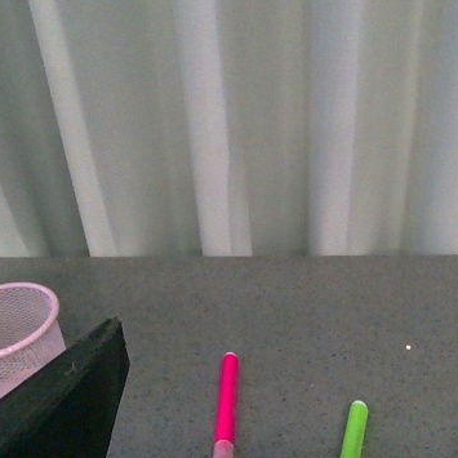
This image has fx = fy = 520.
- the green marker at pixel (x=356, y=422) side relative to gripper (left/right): Right
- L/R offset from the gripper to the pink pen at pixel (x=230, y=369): Left 5.9 centimeters
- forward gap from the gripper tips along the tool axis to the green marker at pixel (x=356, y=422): 20.0 centimeters
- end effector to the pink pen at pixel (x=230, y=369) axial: 25.6 centimeters
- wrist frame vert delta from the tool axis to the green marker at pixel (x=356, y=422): Down 27.5 centimeters
